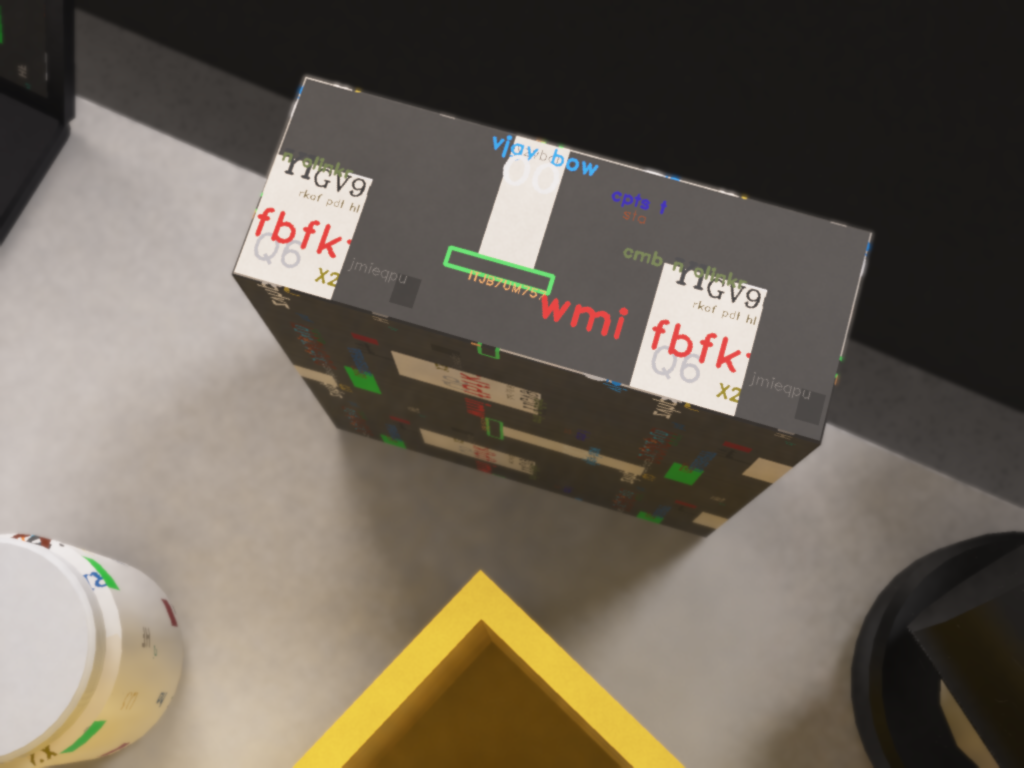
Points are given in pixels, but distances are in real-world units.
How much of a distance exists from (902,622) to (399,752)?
0.209 m

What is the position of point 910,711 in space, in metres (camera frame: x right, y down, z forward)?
(0.155, 0.127, 0.482)

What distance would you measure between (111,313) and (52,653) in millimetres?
189

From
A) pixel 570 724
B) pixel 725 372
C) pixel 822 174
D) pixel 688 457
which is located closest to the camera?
pixel 725 372

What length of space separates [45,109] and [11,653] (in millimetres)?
267

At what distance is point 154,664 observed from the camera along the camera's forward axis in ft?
1.563

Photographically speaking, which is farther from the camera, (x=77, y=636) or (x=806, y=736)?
(x=806, y=736)

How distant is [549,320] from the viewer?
1.113ft

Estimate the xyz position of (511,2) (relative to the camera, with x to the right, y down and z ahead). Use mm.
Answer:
(0, -273, 891)

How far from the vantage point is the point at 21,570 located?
16.64 inches

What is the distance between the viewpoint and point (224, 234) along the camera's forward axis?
1.862 ft

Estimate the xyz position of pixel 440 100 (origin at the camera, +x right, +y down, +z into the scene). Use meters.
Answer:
(-0.063, -0.251, 1.102)

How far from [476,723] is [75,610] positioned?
17.4 cm

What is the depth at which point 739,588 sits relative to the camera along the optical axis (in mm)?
528

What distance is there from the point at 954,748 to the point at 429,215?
0.984 ft

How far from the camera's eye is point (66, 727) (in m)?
0.419

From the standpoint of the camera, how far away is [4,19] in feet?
1.779

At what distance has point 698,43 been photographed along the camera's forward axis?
32.81 inches

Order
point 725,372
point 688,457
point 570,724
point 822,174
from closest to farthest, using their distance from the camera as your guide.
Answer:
point 725,372, point 688,457, point 570,724, point 822,174

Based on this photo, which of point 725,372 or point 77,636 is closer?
point 725,372

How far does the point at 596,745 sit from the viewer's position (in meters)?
0.510

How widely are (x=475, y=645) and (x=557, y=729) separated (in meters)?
0.093
